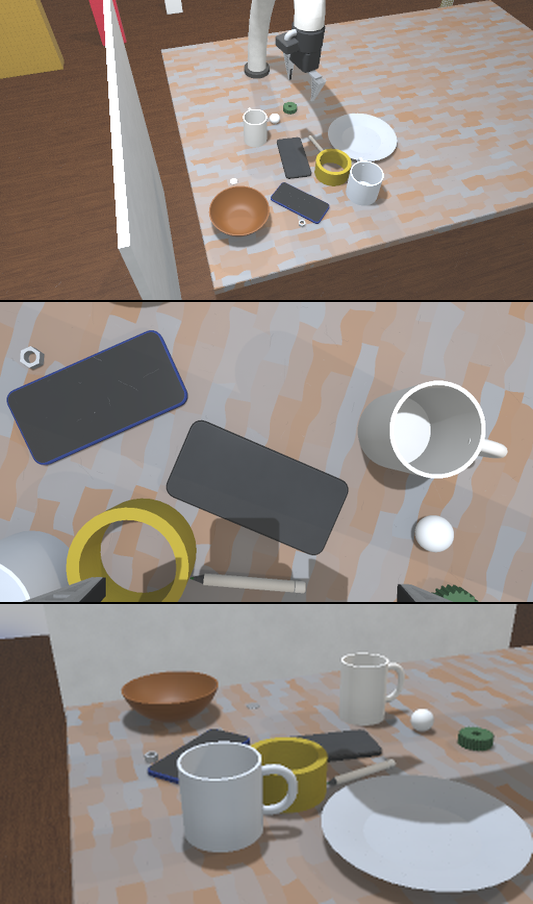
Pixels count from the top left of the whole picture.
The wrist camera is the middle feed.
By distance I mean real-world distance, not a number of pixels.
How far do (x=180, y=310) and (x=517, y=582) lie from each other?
0.396 m

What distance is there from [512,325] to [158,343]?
0.318m

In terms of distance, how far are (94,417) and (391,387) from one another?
0.869ft

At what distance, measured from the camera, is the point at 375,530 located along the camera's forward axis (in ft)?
1.282

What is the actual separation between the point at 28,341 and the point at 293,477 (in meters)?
0.261

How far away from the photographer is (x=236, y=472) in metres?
0.376

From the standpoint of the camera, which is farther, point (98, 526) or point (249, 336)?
point (249, 336)

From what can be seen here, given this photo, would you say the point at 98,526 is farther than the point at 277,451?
No

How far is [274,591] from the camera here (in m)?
0.390

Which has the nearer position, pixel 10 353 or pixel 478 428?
pixel 478 428

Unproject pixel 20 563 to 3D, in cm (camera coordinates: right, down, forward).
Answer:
(-18.1, 8.2, 31.4)

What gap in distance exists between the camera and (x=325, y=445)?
1.266ft

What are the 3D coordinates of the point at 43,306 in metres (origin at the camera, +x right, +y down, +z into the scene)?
(-0.195, -0.127, 0.372)

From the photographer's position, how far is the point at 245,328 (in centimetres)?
37.9

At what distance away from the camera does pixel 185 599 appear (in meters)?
0.387

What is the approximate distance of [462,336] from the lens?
386 mm

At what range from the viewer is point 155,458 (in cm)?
38.1

